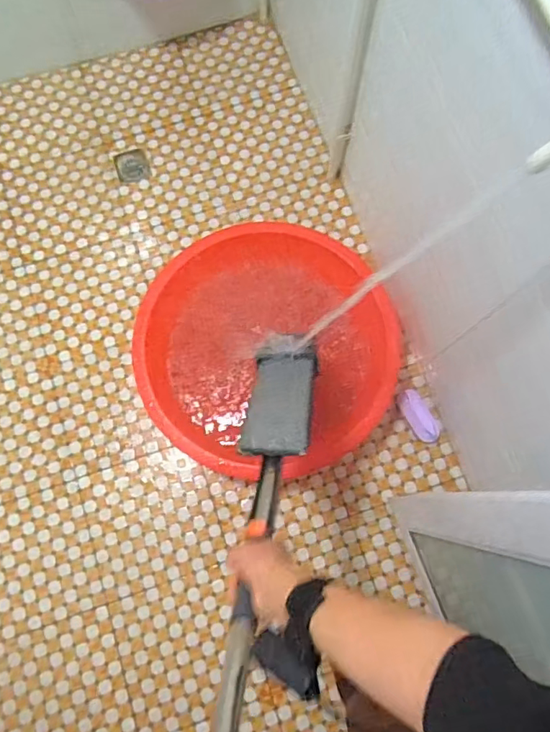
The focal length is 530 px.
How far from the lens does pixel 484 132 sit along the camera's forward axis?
0.791 m

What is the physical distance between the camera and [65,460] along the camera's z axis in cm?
134.4

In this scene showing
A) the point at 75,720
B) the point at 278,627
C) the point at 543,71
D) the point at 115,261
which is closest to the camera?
the point at 278,627

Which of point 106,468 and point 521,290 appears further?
point 106,468

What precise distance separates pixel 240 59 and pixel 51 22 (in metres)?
0.578

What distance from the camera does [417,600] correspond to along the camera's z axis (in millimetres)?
1271

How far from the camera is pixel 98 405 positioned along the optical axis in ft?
4.532

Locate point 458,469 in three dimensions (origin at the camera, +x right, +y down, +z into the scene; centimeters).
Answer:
(46.0, 26.1, 132.7)

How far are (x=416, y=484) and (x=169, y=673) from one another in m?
0.739

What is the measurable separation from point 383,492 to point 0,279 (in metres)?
1.192

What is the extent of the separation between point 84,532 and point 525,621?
3.268 feet

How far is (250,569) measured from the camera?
59.0 centimetres

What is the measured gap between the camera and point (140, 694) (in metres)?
1.221

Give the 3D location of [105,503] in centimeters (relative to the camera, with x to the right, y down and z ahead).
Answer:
(-42.4, 34.5, 132.3)

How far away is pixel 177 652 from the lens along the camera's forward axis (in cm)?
123.7

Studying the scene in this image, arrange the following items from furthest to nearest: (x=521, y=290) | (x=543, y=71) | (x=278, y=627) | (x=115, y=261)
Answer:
1. (x=115, y=261)
2. (x=521, y=290)
3. (x=543, y=71)
4. (x=278, y=627)

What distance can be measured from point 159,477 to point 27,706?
58.2cm

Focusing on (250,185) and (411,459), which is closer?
(411,459)

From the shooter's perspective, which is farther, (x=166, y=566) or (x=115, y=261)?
(x=115, y=261)

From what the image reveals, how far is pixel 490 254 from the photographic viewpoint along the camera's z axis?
91.5cm

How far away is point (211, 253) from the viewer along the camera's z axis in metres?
1.338

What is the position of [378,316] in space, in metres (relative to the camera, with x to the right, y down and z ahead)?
(0.252, -0.122, 1.289)

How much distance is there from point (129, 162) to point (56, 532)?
104.1 cm
